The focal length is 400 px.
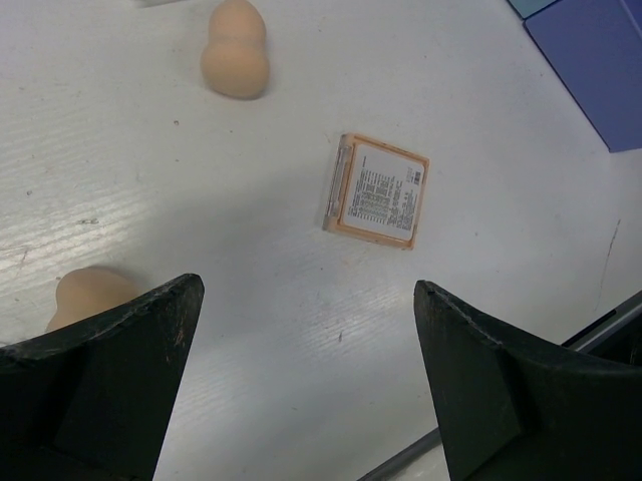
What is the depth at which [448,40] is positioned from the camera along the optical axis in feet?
1.02

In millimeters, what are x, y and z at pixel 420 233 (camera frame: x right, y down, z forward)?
(78, -8, 308)

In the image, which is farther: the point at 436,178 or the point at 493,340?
the point at 436,178

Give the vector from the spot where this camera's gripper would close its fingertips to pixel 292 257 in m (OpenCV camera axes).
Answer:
(-0.013, -0.008, 0.118)

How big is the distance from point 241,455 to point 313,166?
0.20 metres

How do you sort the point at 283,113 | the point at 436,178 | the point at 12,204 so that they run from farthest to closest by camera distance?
the point at 436,178
the point at 283,113
the point at 12,204

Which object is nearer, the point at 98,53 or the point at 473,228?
the point at 98,53

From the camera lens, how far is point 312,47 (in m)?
0.27

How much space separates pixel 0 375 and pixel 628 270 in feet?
1.68

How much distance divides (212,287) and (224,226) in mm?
39

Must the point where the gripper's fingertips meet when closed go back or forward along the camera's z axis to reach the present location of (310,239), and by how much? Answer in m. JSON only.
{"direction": "forward", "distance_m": 0.122}

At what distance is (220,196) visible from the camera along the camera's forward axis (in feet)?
0.81

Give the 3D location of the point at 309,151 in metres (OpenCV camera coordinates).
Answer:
(-0.008, -0.063, 0.270)

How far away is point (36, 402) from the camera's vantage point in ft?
0.22

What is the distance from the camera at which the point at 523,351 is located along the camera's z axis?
0.258 ft

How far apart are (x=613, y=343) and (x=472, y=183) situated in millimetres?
237

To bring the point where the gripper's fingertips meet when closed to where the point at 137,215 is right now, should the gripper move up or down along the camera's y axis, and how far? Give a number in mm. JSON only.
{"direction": "up", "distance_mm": 33}

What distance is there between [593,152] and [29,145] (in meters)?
0.46

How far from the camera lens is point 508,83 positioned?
0.34 m

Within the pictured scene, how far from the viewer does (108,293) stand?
0.20m

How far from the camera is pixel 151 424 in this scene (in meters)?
0.11

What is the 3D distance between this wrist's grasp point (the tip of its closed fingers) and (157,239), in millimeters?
126

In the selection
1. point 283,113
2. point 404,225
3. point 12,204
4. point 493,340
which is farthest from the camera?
point 404,225

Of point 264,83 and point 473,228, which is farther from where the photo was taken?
point 473,228

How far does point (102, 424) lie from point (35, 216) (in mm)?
172

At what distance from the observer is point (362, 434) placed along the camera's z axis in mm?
293

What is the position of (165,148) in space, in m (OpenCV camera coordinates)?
(-0.093, -0.057, 0.234)
